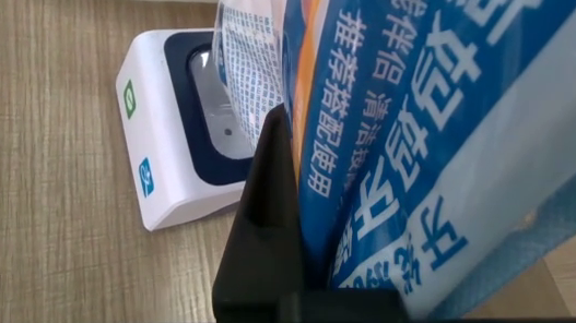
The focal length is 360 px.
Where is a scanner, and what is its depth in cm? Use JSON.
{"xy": [177, 129], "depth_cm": 16.8}
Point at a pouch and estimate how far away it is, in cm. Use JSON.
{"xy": [418, 107], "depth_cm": 5.7}
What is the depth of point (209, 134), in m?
0.174
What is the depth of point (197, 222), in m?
0.212
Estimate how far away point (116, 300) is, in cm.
17.5
